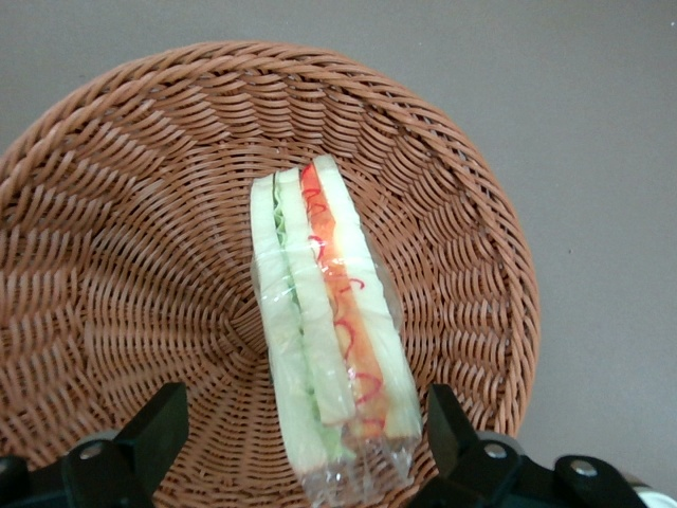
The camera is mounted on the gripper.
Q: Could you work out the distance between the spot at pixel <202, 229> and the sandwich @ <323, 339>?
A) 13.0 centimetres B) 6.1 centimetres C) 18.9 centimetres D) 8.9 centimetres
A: A
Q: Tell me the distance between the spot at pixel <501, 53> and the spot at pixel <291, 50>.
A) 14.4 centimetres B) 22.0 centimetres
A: A
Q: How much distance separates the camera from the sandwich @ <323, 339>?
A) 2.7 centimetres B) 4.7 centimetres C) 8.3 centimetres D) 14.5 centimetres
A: D
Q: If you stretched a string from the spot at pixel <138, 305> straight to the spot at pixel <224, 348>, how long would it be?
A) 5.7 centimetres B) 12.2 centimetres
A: A
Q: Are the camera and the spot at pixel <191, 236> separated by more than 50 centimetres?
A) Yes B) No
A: B
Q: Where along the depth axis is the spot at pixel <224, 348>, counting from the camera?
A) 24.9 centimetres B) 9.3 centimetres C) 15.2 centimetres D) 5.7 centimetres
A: A
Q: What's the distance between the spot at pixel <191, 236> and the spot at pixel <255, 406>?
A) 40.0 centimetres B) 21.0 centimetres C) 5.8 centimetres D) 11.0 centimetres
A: D
